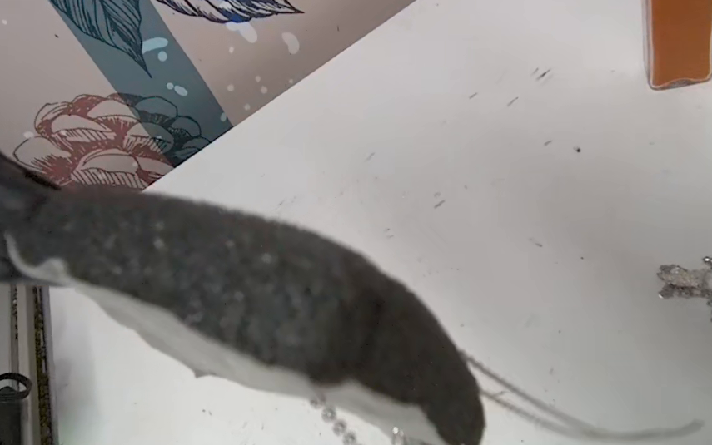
Operator: Find the distance between the surface at <175, 14> and the surface at <535, 379>. [cm]
Robot: 51.9
Operator: How far away from the viewer does the surface at <495, 26> sit in cm?
Robot: 56.9
Operator: If you measured from the camera, would the surface at <175, 14> or the table at <520, 180> be closer?
Robot: table at <520, 180>
Operator: Range to the spice jars at <680, 0> in cm?
Robot: 37.8
Operator: Let me know the depth of the surface at <659, 263>. [cm]
Robot: 34.0
